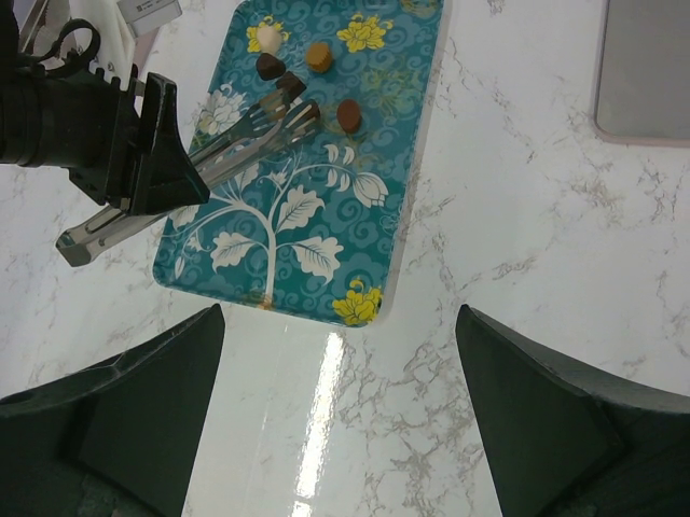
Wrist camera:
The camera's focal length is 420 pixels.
Depth to the loose chocolate at (x=347, y=113), please. In meters, please.
0.435 metres
Tell me the distance between the camera and the point at (x=592, y=361). In meters, please.
0.333 metres
Need to know the nearer one: the point at (x=507, y=138) or the point at (x=518, y=337).
the point at (x=518, y=337)
